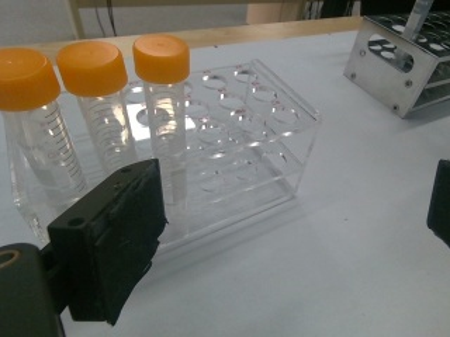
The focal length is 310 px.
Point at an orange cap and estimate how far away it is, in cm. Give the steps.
Pixel: (13, 75)
Opposite edges: (3, 49), (27, 109)
Size in pixels = sqrt((27 - 3)^2 + (109 - 49)^2) = 65 px
Actual size ≈ 2.0 cm
Distance from the camera = focal length * actual size / size in pixels = 310 * 2.0 / 65 = 9.5 cm
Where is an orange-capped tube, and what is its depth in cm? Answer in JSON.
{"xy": [92, 66], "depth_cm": 10.0}
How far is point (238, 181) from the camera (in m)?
0.19
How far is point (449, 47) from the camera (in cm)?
31.1
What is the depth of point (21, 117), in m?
0.10
